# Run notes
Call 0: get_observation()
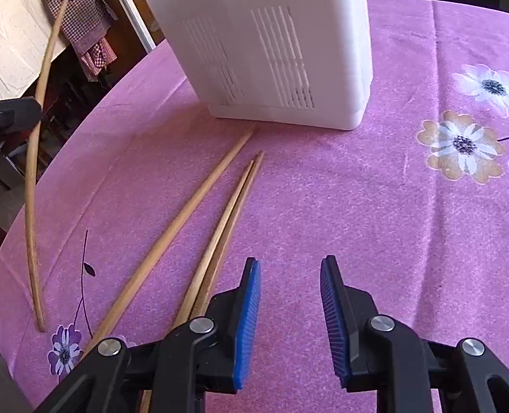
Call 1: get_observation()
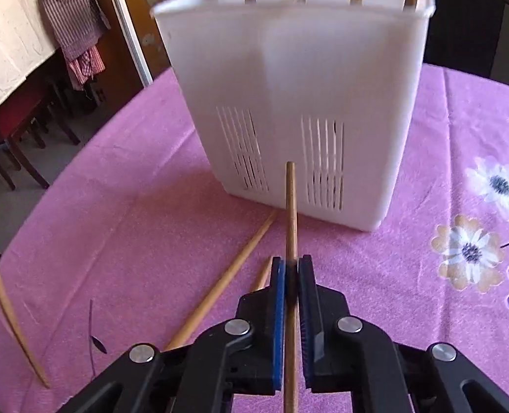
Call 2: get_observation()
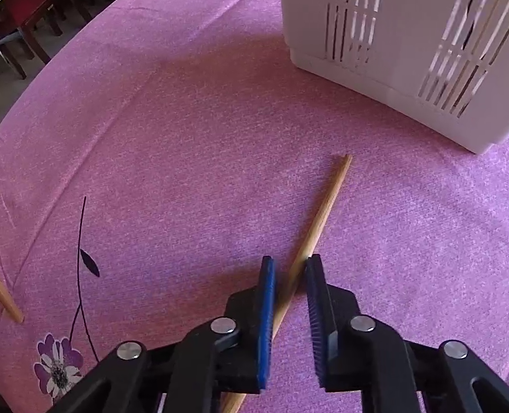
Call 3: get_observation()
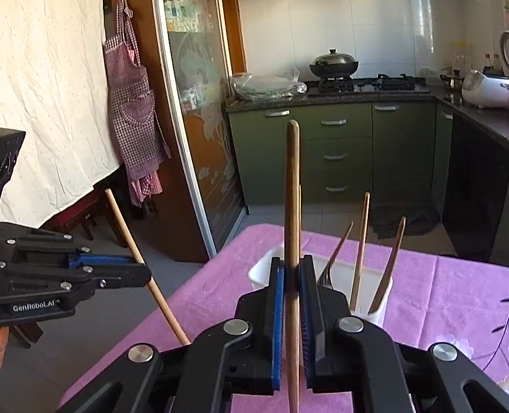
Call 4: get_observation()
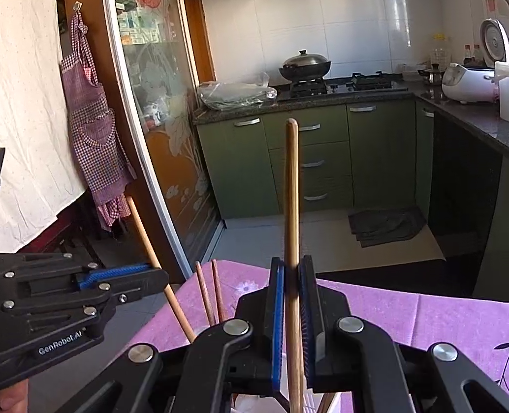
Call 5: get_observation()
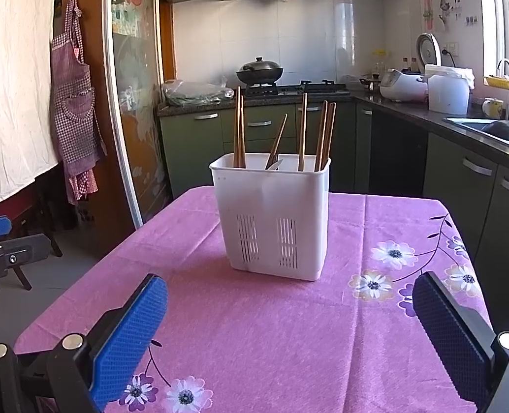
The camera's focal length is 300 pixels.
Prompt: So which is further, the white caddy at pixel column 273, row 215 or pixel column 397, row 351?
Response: the white caddy at pixel column 273, row 215

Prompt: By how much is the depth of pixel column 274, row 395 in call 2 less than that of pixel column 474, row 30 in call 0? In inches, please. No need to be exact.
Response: 5 in

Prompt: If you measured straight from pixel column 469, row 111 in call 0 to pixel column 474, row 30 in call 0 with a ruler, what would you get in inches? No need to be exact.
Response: 6 in

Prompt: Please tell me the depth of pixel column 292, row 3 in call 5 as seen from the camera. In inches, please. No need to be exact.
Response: 78 in

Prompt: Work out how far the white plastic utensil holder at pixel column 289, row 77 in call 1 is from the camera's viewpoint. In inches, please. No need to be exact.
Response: 5 in

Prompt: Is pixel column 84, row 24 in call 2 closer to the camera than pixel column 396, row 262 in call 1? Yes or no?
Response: no

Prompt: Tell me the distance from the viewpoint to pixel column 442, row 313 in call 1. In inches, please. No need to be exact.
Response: 6 in

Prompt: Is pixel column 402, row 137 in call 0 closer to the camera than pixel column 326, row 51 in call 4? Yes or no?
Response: yes

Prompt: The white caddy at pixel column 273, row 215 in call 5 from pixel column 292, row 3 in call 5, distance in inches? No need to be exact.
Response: 90 in

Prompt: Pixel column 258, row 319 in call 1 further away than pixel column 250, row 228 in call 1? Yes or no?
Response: no

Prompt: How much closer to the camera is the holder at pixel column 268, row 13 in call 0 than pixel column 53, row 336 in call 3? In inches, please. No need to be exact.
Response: 48 in

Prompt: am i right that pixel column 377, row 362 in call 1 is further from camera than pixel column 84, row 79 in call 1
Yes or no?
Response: no

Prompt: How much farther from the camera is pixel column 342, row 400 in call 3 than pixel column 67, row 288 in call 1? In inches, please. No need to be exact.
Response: 3 in

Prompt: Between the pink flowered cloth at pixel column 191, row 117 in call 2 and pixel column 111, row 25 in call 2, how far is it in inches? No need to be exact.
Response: 7 in

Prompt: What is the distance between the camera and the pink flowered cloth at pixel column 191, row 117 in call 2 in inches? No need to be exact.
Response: 7 in

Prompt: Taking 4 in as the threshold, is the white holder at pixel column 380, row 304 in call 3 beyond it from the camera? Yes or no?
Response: yes

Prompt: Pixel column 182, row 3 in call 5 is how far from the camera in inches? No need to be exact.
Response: 77 in

